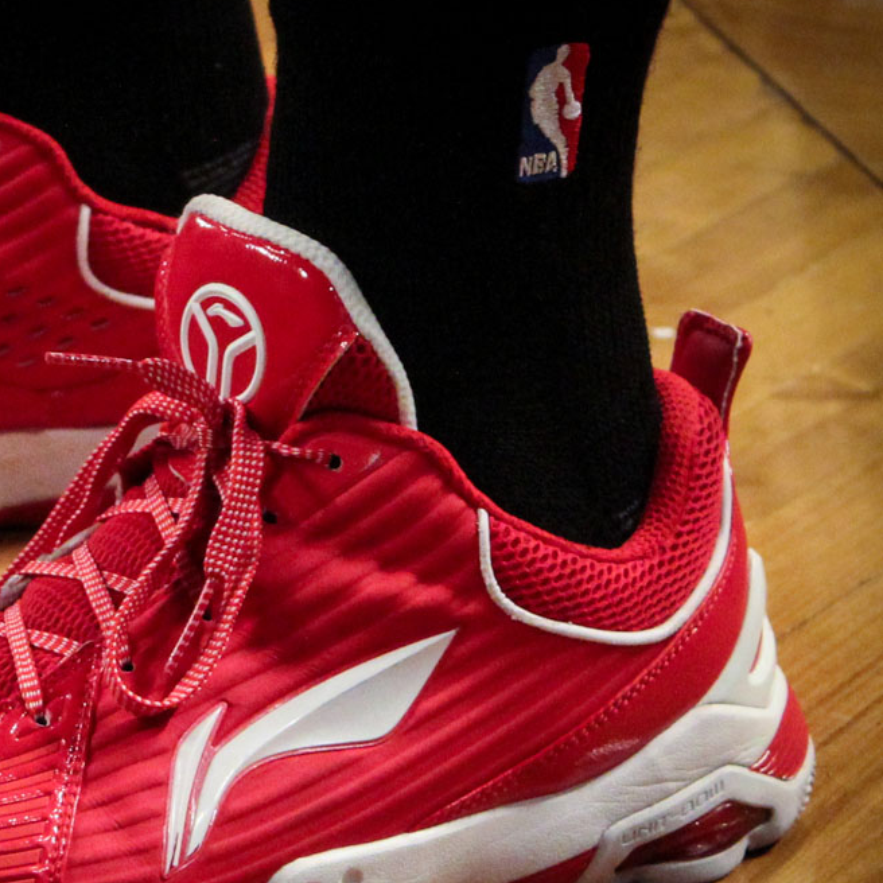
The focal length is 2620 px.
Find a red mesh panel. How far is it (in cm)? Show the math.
Pixel: (652, 545)
Opposite edges: (541, 614), (722, 450)
Size in pixels = sqrt((722 - 541)^2 + (614 - 450)^2) = 244 px
True size: about 5.9 cm
Depth = focal length * true size / size in pixels = 2620 * 5.9 / 244 = 63.4 cm
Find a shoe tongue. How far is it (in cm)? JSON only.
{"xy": [241, 350], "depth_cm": 60.6}
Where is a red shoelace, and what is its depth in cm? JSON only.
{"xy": [107, 588], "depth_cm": 63.5}
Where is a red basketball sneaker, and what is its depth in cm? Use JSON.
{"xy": [216, 715], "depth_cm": 62.5}
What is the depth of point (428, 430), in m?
0.624
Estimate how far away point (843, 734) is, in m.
0.720
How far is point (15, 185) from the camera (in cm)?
78.1
